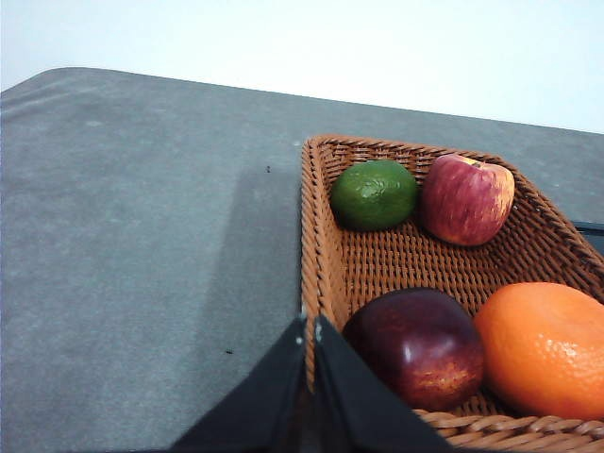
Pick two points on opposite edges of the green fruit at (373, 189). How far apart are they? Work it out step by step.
Actual size ≈ 5.8 cm
Edges: (372, 159), (376, 230)
Size in pixels = √((376 − 372)² + (230 − 159)²) = 71 px
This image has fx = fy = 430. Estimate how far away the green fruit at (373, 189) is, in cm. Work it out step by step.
Depth = focal length × actual size / size in pixels = 430 × 5.8 / 71 = 35.1 cm
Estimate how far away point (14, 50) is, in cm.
69.0
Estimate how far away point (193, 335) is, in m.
0.265
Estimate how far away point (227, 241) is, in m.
0.351
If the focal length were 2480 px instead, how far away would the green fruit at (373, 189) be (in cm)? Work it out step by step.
Depth = focal length × actual size / size in pixels = 2480 × 5.8 / 71 = 202.6 cm
